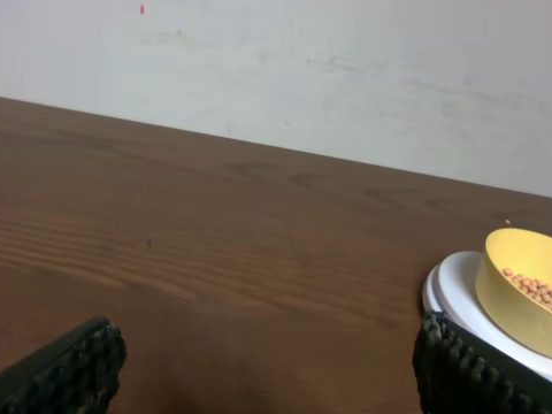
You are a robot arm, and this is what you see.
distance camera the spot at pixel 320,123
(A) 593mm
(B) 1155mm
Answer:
A
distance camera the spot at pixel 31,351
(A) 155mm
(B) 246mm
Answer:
B
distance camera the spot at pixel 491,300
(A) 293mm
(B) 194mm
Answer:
A
